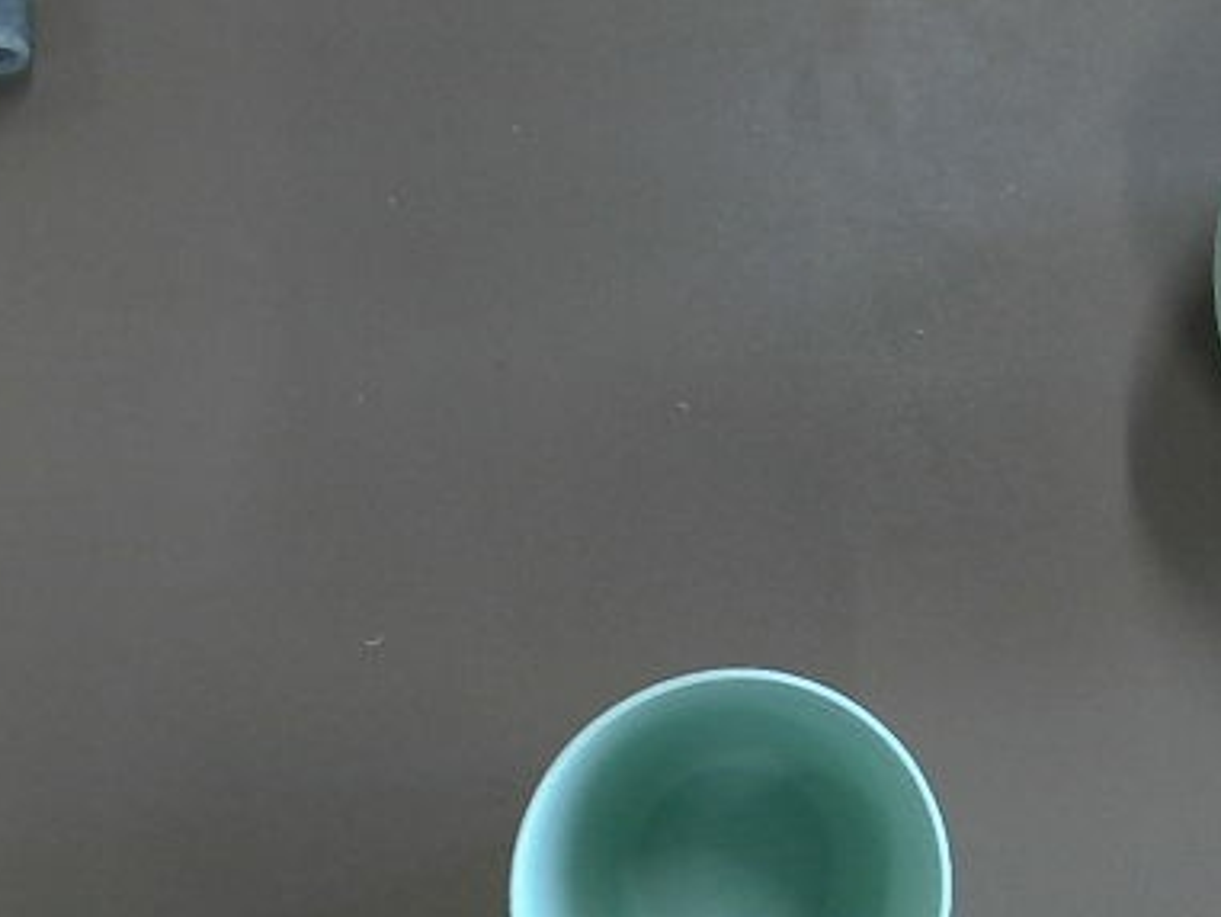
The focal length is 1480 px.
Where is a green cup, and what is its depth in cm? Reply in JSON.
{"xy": [729, 889], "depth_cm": 33.6}
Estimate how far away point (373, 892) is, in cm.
34.0
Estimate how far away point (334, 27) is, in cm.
36.7
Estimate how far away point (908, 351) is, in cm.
35.5
